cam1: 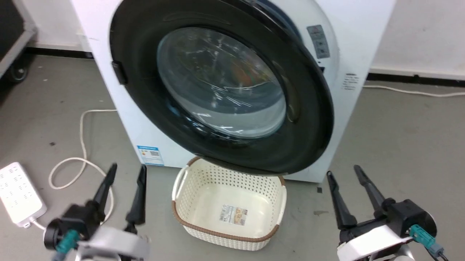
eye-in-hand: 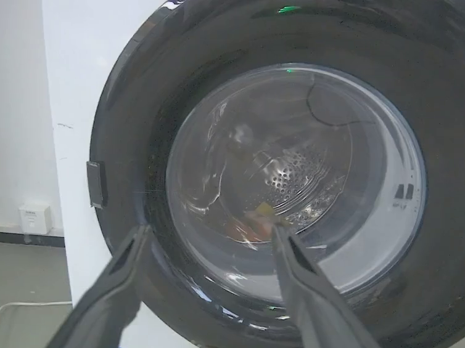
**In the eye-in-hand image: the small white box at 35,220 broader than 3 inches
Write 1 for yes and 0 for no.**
1

